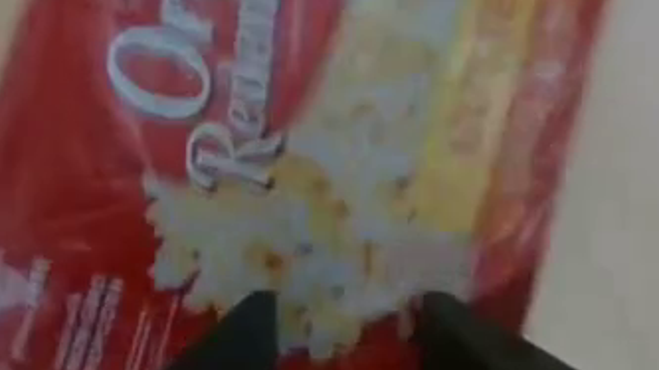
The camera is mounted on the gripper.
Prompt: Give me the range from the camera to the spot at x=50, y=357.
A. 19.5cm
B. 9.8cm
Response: B

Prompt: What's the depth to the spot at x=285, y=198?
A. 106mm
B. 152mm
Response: A

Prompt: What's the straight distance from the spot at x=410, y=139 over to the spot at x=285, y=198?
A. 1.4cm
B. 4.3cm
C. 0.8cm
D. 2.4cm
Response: D

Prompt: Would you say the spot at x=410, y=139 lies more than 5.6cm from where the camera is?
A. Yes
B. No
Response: A

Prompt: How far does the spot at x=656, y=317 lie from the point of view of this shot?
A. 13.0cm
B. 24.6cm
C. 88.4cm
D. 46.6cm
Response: A

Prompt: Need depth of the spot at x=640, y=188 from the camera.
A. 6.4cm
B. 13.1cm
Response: B

